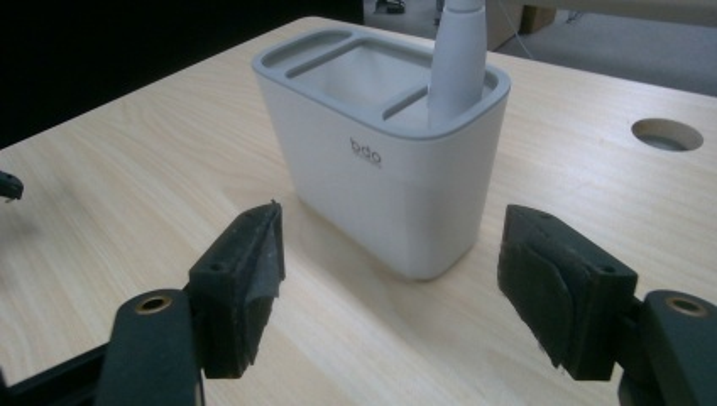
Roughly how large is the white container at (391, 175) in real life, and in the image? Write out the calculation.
Real size: about 13.7 cm
Edges: (272, 124), (488, 181)
Apparent size = sqrt((488 - 272)^2 + (181 - 124)^2) = 223 px
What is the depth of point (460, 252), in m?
0.23
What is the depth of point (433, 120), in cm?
17.4
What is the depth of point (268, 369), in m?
0.20
